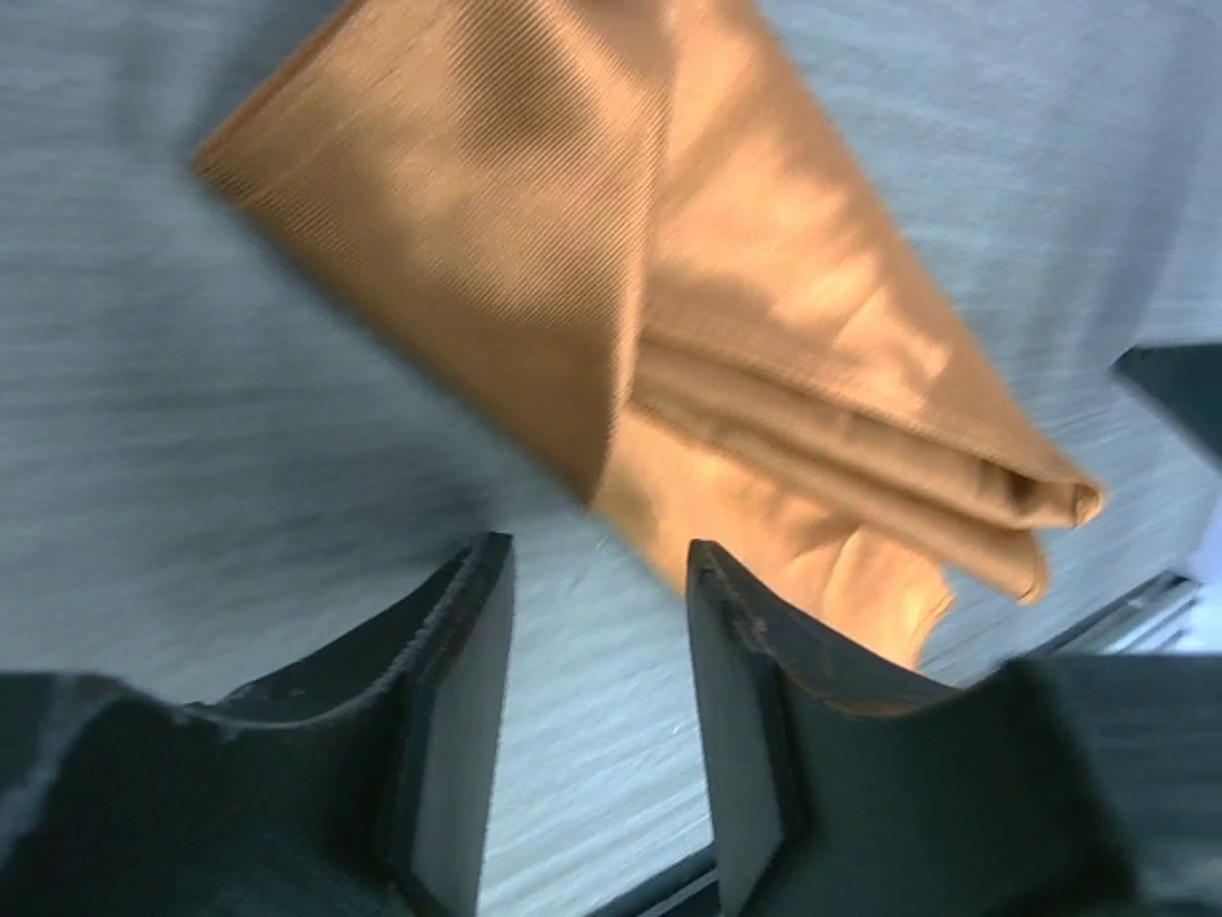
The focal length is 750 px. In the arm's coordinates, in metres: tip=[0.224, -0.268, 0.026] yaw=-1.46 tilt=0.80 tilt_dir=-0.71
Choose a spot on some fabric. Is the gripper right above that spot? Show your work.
Fabric: pixel (596, 209)
Spot straight below the gripper: (552, 526)
Error right in the image ≈ -0.014 m (measured in the arm's xy plane; from this camera angle, the point appears right of the landing spot)
Error up in the image ≈ 0.066 m
Image right, in the arm's axes = (cos(yaw), sin(yaw)) = (cos(-1.46), sin(-1.46)) = (0.111, -0.994)
Image up, in the arm's axes = (-sin(yaw), cos(yaw)) = (0.994, 0.111)
Move = error right * image right + error up * image up = -0.014 * (0.111, -0.994) + 0.066 * (0.994, 0.111) = (0.064, 0.021) m
New position = tip + move = (0.224, -0.268) + (0.064, 0.021) = (0.288, -0.247) m
Distance to move = sqrt(0.064^2 + 0.021^2) = 0.067 m
Lined up (within 0.02 m)? 0.067 >= 0.02, so no
